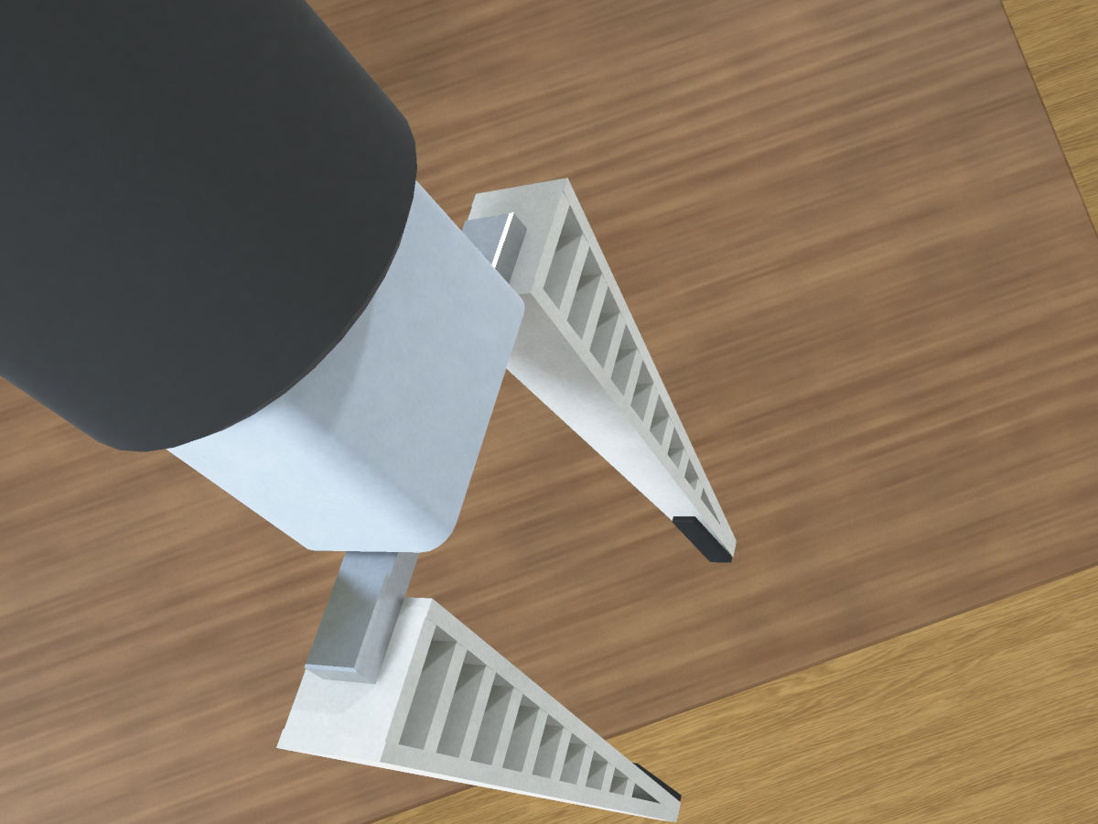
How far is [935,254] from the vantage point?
24.38 inches

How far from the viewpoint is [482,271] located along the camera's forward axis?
22.0 cm

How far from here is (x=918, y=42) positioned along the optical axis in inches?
24.91

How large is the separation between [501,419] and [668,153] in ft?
0.494

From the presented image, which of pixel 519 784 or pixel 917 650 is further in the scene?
pixel 917 650

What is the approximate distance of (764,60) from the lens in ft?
2.073

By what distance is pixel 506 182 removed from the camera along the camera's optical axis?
62.5 centimetres

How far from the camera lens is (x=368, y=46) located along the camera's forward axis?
0.633 m

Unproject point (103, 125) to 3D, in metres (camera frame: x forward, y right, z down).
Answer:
(0.144, -0.049, -0.031)

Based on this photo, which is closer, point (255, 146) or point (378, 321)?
point (255, 146)

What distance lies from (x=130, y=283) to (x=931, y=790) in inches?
53.75

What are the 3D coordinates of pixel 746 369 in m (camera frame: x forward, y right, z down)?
(0.613, 0.092, -0.020)

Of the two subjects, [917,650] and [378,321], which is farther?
[917,650]

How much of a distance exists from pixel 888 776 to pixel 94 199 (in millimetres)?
1359

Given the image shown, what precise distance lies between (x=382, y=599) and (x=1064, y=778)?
134.4 cm

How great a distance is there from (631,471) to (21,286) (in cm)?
16.8

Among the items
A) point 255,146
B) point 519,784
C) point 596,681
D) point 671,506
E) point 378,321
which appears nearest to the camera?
point 255,146

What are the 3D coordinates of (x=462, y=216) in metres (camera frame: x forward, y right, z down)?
(0.623, -0.041, -0.093)

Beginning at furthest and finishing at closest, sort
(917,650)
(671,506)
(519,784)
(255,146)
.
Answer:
(917,650), (671,506), (519,784), (255,146)

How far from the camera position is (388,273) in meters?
0.200

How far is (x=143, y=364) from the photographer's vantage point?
0.540 ft

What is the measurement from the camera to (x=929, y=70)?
63.1cm

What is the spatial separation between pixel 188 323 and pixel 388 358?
43 mm
